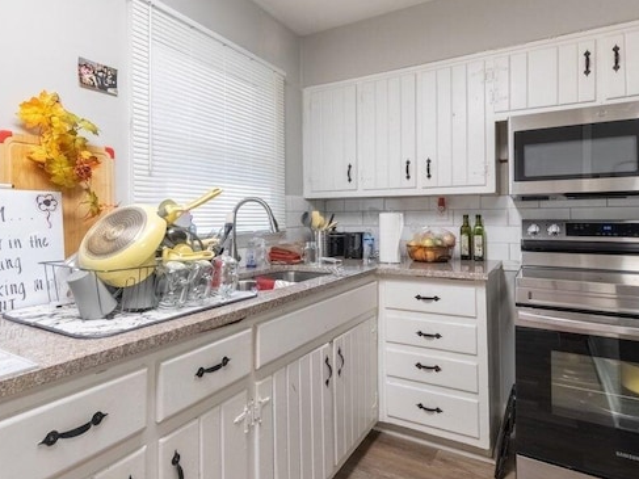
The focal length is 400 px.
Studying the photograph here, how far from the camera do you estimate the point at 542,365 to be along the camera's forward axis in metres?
1.72

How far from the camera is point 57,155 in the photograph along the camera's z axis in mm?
1287

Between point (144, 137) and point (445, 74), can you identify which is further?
point (445, 74)

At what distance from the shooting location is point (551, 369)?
5.61 feet

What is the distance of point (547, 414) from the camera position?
172 cm

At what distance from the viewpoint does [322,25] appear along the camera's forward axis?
2753mm

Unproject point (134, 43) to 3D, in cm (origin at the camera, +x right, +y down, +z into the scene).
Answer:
(-78, -83, 167)

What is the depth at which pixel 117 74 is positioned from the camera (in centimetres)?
163

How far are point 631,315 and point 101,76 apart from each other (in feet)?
7.51

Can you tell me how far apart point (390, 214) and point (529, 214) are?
799 millimetres

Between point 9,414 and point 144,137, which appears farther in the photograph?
point 144,137

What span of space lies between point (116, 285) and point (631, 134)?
2.16 metres

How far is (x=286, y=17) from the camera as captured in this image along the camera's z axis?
103 inches

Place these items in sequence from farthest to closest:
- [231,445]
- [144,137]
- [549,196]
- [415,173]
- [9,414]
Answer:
1. [415,173]
2. [549,196]
3. [144,137]
4. [231,445]
5. [9,414]

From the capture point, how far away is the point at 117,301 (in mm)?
1130

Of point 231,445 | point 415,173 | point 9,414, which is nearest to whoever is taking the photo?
point 9,414

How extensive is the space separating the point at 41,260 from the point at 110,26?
0.99 m

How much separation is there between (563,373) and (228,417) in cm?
140

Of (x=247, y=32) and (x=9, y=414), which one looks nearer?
(x=9, y=414)

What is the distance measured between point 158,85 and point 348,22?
1.53m

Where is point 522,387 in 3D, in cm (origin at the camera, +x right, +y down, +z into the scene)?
(89, 65, 176)

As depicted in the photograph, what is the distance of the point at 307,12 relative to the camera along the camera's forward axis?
258cm

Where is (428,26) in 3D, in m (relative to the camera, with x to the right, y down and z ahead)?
(0.68, -1.33, 2.48)
